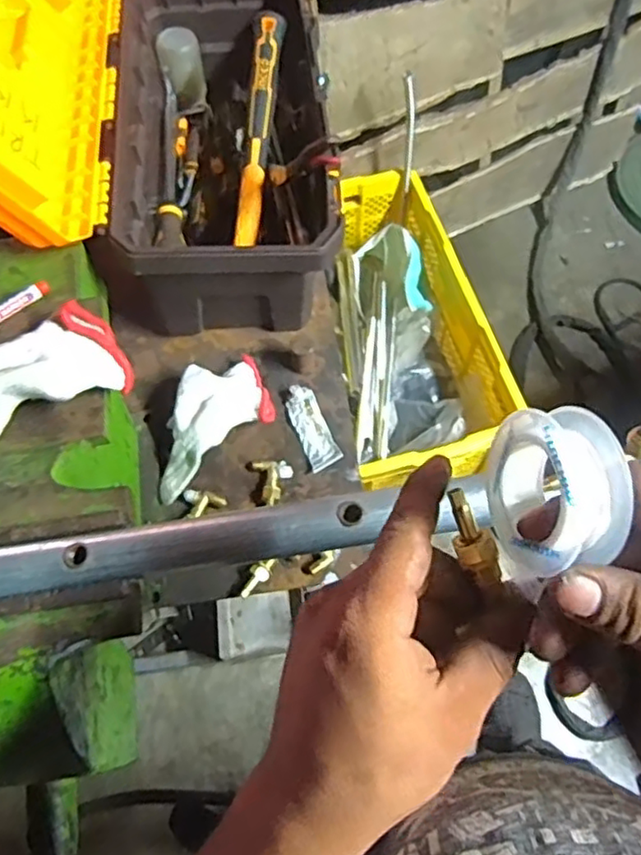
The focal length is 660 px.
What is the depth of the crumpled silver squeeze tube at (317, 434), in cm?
68.1
